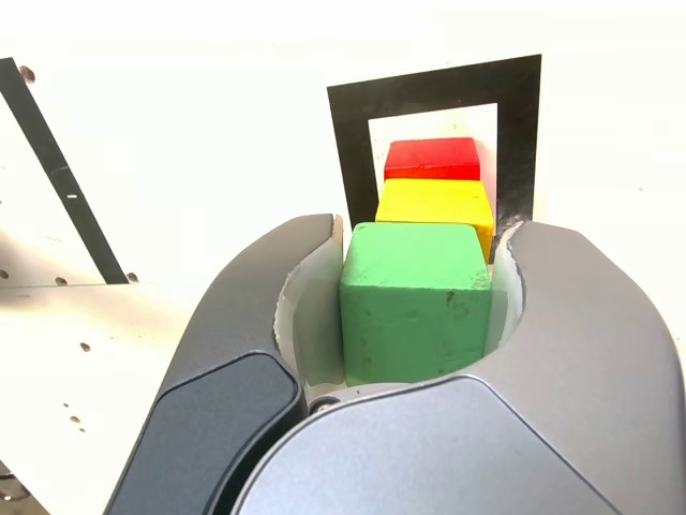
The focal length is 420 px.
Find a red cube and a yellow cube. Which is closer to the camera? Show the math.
Red cube: pixel (433, 160), depth: about 18.1 cm
Yellow cube: pixel (435, 202), depth: about 15.8 cm
Depths: 15.8 < 18.1
Closer to the camera: yellow cube
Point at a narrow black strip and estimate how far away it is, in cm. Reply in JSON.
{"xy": [54, 171], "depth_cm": 26.2}
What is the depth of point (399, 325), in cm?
11.0
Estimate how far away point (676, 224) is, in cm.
20.7
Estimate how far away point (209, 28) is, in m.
0.201
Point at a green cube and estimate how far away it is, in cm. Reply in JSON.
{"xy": [415, 306], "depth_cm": 10.7}
